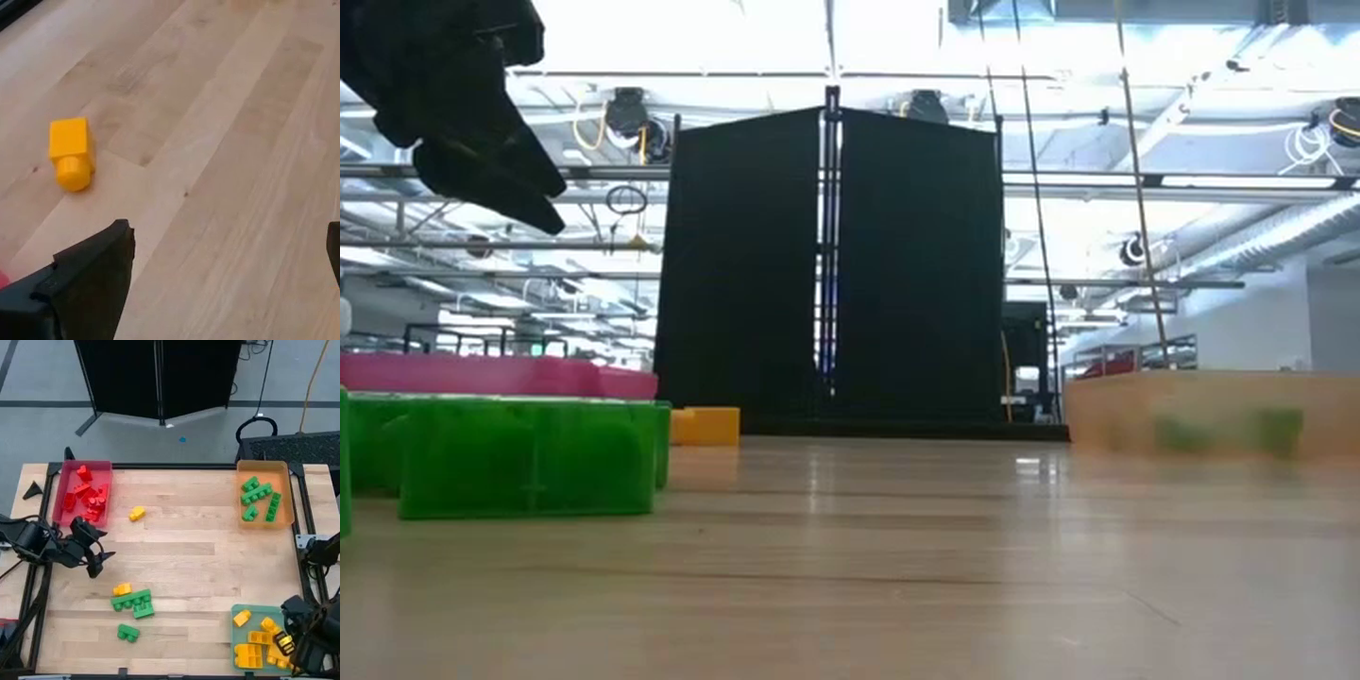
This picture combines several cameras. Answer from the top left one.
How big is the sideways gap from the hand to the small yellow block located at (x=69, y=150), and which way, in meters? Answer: Looks like 0.119 m left.
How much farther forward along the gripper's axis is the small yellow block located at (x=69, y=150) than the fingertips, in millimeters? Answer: Around 166 mm to go.
